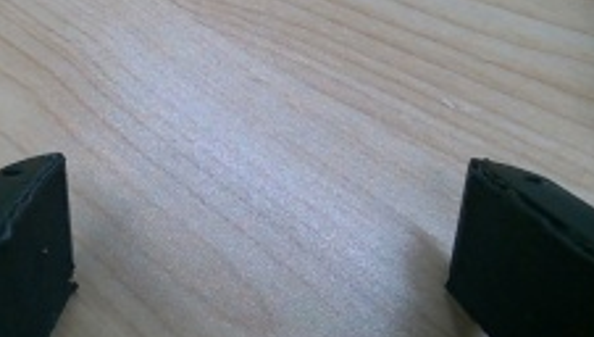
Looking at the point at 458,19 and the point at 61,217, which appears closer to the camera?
the point at 61,217

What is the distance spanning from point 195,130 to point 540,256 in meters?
0.068

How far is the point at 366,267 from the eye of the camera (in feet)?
0.351

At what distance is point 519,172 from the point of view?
0.087 meters

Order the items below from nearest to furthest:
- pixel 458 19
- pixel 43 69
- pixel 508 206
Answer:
pixel 508 206
pixel 43 69
pixel 458 19

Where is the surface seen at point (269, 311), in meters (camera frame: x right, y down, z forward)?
(-0.005, 0.025, 0.101)

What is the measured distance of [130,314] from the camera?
0.097 metres

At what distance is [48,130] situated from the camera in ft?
0.367

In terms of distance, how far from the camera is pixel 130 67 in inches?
4.81

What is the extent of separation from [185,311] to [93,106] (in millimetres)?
48

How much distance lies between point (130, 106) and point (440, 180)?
2.55 inches

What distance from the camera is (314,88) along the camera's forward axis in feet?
0.411

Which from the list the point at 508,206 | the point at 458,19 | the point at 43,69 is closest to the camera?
the point at 508,206

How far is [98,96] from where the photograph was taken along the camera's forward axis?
117 mm

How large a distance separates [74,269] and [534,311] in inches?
2.89

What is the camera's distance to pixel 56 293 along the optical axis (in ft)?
0.276

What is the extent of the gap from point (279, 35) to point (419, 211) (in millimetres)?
50

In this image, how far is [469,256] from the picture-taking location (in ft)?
0.294

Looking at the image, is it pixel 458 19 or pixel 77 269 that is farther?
pixel 458 19

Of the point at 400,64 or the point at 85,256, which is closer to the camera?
the point at 85,256

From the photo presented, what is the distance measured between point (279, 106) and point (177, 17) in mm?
34

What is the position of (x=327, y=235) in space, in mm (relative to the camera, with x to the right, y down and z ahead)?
(5, 13, 109)

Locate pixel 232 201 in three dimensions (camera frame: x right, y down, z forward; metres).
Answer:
(-0.013, 0.006, 0.110)
